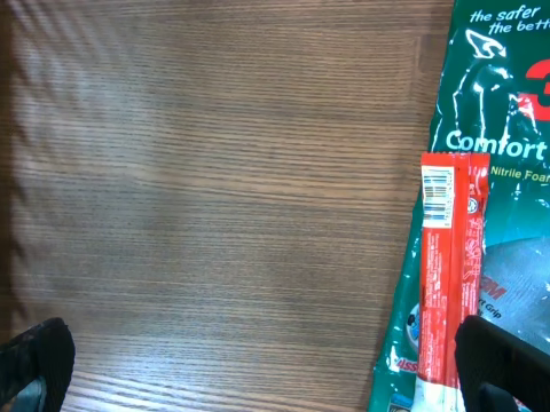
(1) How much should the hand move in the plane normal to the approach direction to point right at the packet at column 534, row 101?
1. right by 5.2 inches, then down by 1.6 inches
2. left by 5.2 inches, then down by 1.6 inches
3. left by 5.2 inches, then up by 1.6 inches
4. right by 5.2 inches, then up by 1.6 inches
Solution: 4
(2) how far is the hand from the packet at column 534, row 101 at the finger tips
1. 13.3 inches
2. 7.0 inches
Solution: 2
